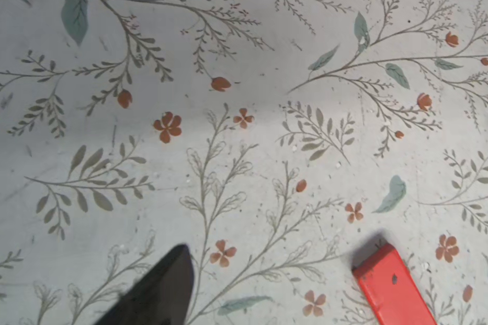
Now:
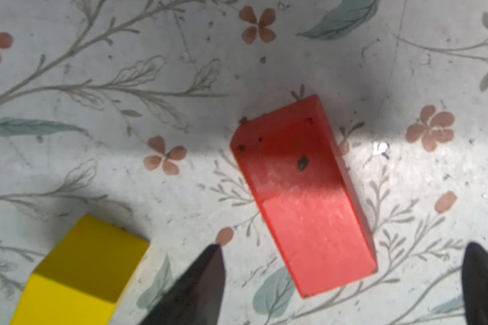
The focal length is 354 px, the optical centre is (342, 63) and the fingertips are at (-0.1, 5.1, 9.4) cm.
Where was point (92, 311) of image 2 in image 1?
out of view
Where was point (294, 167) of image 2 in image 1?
[390, 283]
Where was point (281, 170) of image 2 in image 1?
[384, 287]
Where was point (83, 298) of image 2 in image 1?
out of view
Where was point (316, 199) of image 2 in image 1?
[404, 302]
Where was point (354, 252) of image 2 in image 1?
out of view
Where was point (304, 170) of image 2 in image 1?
[395, 283]
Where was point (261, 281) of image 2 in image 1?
out of view
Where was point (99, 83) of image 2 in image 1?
[278, 264]
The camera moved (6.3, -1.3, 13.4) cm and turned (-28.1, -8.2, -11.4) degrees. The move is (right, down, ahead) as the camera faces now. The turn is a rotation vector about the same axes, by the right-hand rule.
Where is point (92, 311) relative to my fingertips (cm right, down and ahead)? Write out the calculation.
Same point in image 1: out of view, so can't triangulate
Depth ~ 10.7 cm
Right of the camera ~ -7.6 cm
Down from the camera ~ 7.0 cm
Offset = (right, down, depth) - fingertips = (-7.6, 7.0, 10.7) - (-0.1, 5.1, 9.4) = (-7.5, 1.9, 1.3) cm
Between the fingers? no
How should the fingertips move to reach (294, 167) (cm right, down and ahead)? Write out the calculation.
Same point in image 1: (390, 283)
Lens distortion: small
With the camera's turn undone = (390, 283) rotated by (28.1, 8.2, 11.4) degrees = (409, 98)
Shift in x = 409 - 294 = 115 px
Pixels from centre = 409 - 342 = 67 px
Depth = (focal length * move right - pixels from centre * move ahead) / shift = (354 * 6.3 - 67 * 13.4) / 115 = (2230.2 - 897.8) / 115 = 1332.4 / 115 = 11.6 cm
Right of the camera ~ -1.6 cm
Down from the camera ~ 3.2 cm
Offset = (right, down, depth) - fingertips = (-1.6, 3.2, 11.6) - (-0.1, 5.1, 9.4) = (-1.5, -1.9, 2.2) cm
Between the fingers? no
